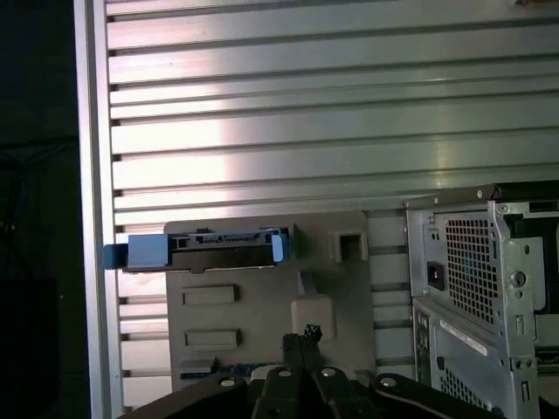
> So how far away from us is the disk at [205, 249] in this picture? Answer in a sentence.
The camera is separated from the disk at [205, 249] by 0.223 metres.
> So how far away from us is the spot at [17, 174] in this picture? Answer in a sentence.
The camera is separated from the spot at [17, 174] by 1.128 metres.
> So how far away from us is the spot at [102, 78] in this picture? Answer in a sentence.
The camera is separated from the spot at [102, 78] by 0.387 metres.
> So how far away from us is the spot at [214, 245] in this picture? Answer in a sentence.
The camera is separated from the spot at [214, 245] by 0.223 metres.
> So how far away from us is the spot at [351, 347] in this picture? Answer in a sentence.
The camera is separated from the spot at [351, 347] by 0.362 metres.
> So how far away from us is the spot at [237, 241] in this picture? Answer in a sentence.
The camera is separated from the spot at [237, 241] by 0.223 metres.
